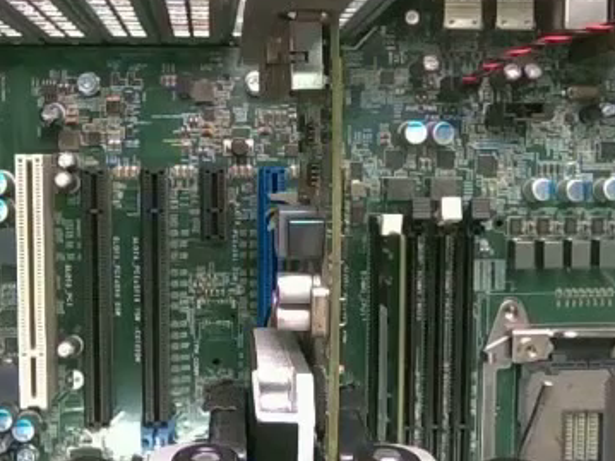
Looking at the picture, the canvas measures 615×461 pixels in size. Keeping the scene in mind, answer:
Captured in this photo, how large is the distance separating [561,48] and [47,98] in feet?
0.603

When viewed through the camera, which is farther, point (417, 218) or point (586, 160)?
point (586, 160)

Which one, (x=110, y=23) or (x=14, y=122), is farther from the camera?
(x=14, y=122)

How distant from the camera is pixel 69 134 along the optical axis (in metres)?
0.228

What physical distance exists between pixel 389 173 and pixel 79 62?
11.6 cm

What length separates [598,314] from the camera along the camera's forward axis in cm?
26.1

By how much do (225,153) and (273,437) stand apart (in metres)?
0.134

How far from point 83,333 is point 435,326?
12.6 centimetres

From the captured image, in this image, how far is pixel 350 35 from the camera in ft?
0.728

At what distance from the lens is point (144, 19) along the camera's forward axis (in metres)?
0.190

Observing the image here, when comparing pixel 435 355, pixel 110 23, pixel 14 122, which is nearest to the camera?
pixel 110 23

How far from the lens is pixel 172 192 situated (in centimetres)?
23.5

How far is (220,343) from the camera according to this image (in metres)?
0.241

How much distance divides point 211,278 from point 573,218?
13.3 cm

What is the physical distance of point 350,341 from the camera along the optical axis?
9.72 inches

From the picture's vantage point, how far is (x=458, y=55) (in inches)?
9.62

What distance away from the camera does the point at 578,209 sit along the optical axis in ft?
0.840

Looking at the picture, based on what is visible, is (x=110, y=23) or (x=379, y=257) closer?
(x=110, y=23)

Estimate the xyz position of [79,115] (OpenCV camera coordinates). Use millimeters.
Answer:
(-80, -40, 228)

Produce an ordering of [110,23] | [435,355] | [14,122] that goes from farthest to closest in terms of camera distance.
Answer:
[435,355] → [14,122] → [110,23]

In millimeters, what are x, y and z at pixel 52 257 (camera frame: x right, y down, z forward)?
(-89, 10, 228)

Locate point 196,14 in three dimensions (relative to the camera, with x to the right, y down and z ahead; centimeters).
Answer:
(-3.2, -6.1, 18.7)

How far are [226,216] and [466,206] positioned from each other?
0.271ft
